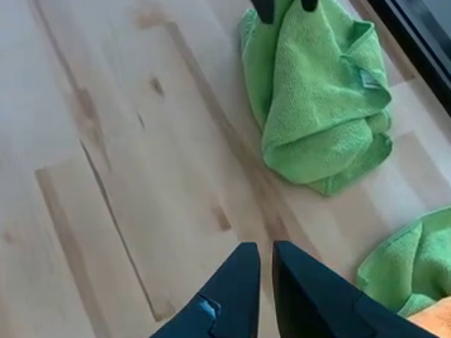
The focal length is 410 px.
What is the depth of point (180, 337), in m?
0.060
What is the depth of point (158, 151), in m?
0.366
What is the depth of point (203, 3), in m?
0.439
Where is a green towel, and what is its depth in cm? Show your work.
Pixel: (319, 96)
Edge pixels: (250, 100), (384, 72)
Apparent size = sqrt((384 - 250)**2 + (100 - 72)**2) = 137 px
Real size ~ 13.2 cm
Depth = focal length * real size / apparent size = 410 * 13.2 / 137 = 39.5 cm
